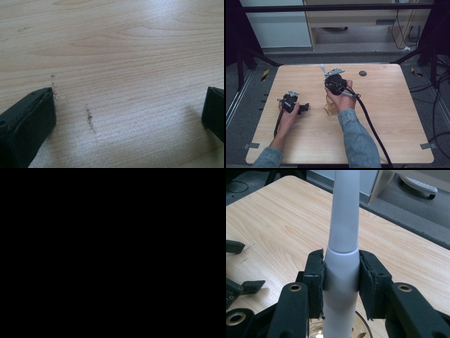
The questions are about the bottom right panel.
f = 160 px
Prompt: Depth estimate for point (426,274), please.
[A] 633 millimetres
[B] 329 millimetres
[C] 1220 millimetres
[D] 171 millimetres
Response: [B]

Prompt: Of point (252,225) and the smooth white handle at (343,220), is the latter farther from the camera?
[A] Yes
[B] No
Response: [B]

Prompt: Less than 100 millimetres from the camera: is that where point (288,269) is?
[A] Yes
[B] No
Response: [B]

